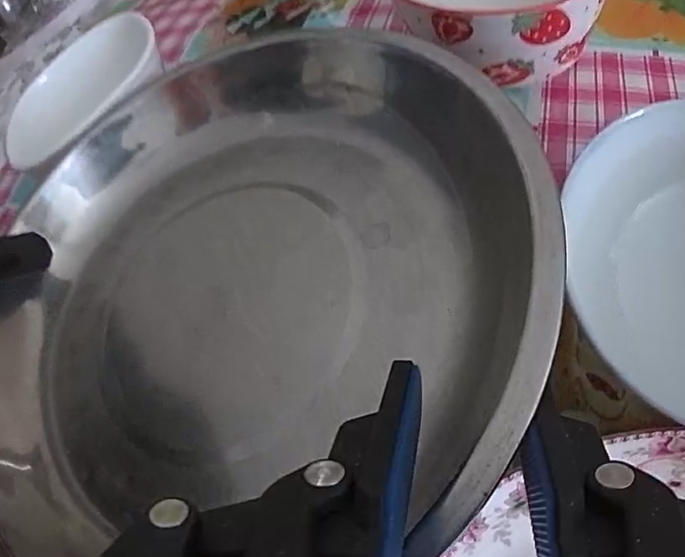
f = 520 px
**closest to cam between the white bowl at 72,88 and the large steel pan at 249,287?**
large steel pan

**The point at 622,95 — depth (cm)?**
21.0

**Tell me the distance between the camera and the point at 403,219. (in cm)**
17.2

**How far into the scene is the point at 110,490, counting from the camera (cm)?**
16.3

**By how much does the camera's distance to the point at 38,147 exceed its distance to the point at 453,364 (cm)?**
12.9

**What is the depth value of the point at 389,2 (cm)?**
29.1

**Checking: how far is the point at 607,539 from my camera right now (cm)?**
6.3

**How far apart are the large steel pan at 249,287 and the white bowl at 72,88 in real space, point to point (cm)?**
22.4

